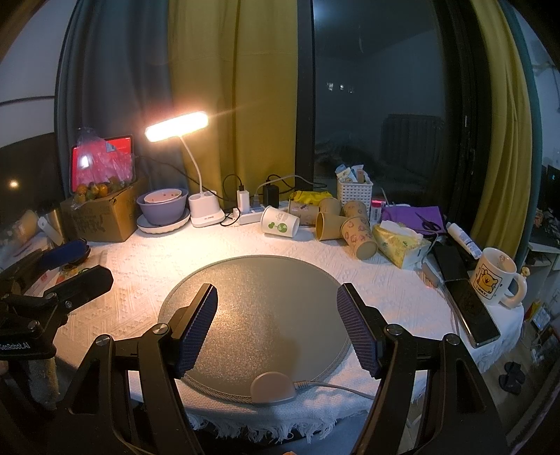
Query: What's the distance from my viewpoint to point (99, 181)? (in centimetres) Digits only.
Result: 45.6
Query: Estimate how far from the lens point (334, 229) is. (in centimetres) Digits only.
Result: 50.1
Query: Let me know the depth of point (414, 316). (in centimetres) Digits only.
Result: 28.3
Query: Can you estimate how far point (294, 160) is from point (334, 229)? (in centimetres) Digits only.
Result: 27.1
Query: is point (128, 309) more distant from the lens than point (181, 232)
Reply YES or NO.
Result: NO.
